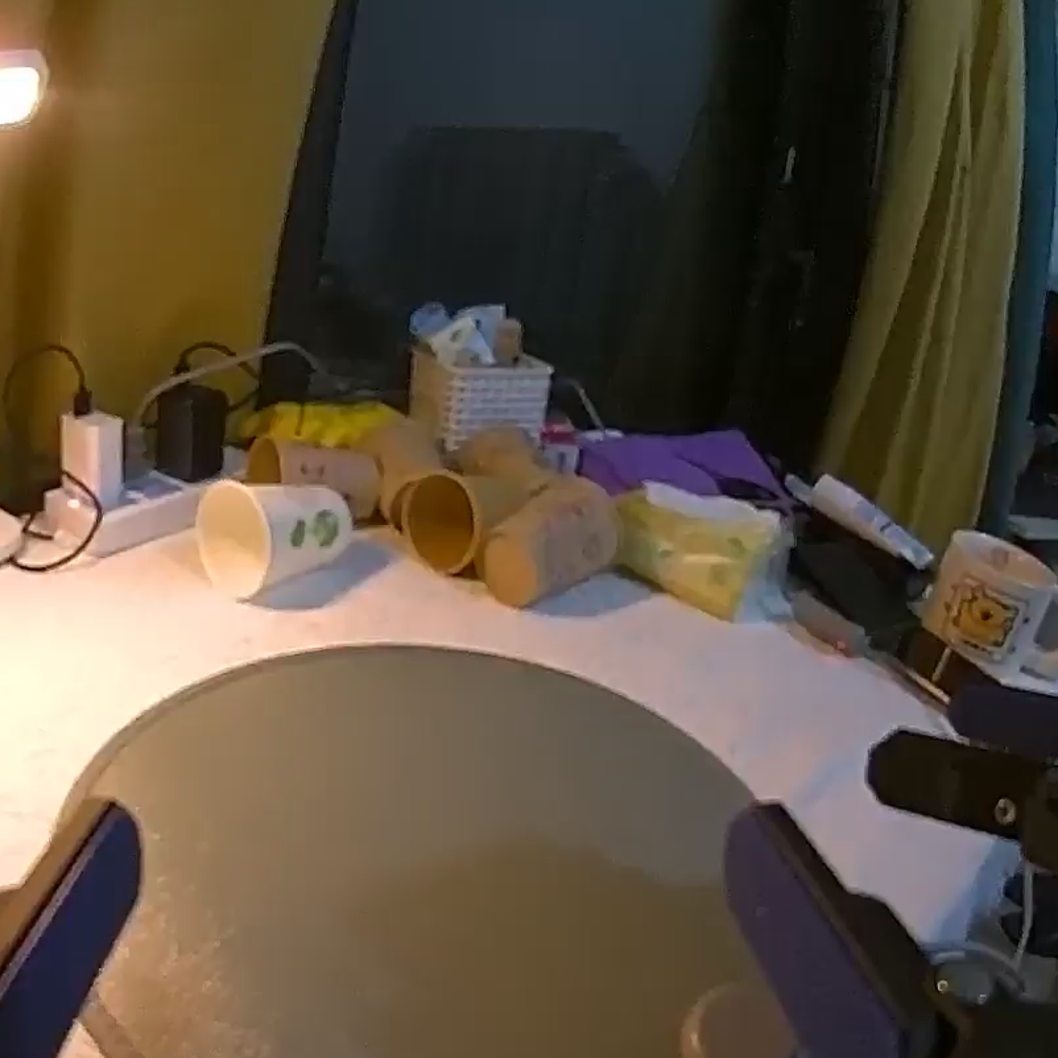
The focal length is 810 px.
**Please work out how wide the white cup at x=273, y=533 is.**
approximately 62 mm

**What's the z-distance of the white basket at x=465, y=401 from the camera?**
approximately 653 mm

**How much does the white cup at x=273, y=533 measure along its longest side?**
approximately 95 mm

